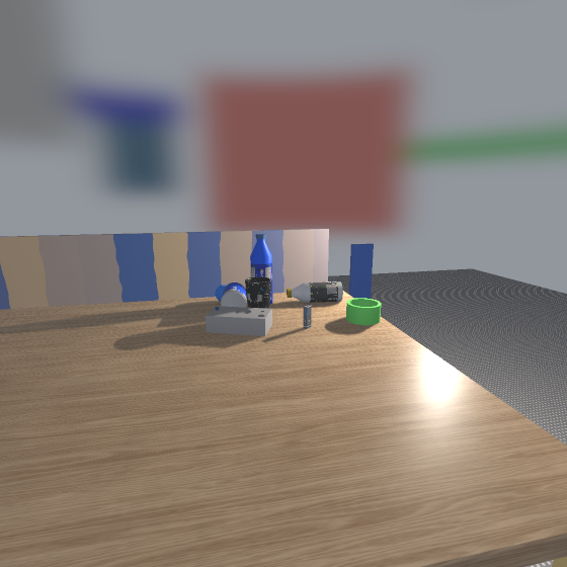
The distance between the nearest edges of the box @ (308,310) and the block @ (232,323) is 83 millimetres.
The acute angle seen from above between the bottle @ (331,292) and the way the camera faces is 85 deg.
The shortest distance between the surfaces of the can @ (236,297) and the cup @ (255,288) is 15 millimetres.
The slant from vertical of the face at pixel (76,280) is 0 deg.
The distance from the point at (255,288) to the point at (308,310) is 151 millimetres.
